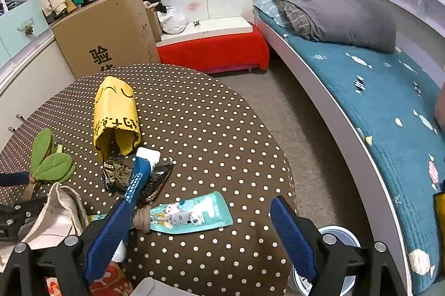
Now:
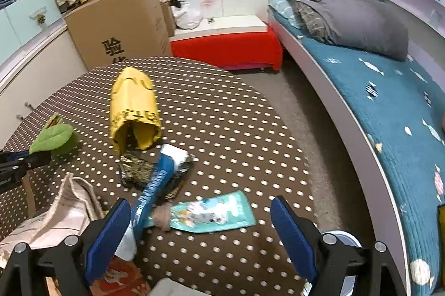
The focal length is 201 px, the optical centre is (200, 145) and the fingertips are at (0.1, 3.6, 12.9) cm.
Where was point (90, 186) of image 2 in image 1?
[75, 193]
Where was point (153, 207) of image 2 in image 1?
[135, 210]
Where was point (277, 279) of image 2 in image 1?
[257, 277]
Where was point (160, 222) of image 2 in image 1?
[140, 224]
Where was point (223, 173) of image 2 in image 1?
[201, 174]
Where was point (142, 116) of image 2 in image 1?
[120, 123]
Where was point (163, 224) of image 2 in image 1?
[143, 226]
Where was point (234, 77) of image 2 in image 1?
[213, 79]
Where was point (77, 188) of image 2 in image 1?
[63, 197]
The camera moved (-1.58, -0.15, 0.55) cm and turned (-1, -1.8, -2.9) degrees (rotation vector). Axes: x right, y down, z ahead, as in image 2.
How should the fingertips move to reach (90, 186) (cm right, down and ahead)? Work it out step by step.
In image 1: (75, 193)
Lens distortion: too large to triangulate
Estimated depth: about 15.6 cm
Right of the camera: about -9.8 cm
Down from the camera: about 3.6 cm
From the fingertips = (right, down, depth) - fingertips = (-9.8, 3.6, 15.6) - (0.1, 3.6, 12.9) = (-9.9, 0.0, 2.7) cm
Is that point where the fingertips would close? no
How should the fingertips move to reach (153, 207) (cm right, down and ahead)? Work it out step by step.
In image 1: (135, 210)
Lens distortion: too large to triangulate
Estimated depth: about 16.1 cm
Right of the camera: about -4.0 cm
Down from the camera: about 5.3 cm
From the fingertips = (right, down, depth) - fingertips = (-4.0, 5.3, 16.1) - (0.1, 3.6, 12.9) = (-4.1, 1.7, 3.2) cm
Is that point where the fingertips would close? no
